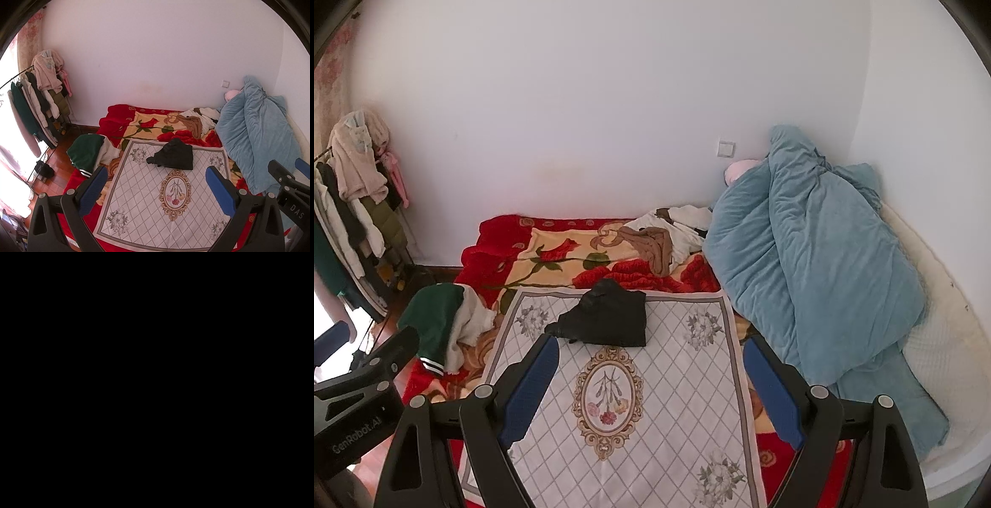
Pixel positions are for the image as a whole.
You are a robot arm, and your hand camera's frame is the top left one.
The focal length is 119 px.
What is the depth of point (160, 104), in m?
1.38
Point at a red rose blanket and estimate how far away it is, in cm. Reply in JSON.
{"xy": [147, 126], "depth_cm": 114.9}
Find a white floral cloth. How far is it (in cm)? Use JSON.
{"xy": [155, 203], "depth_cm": 65.3}
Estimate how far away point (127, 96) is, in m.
1.37
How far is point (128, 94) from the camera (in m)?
1.34
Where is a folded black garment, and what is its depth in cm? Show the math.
Pixel: (174, 156)
Edge pixels: (169, 168), (173, 138)
Size in the image = √((173 − 169)² + (168 − 138)²) = 30 px
True size ≈ 22.8 cm
Distance from the camera = focal length × true size ÷ size in the image = 119 × 22.8 ÷ 30 = 90.4 cm
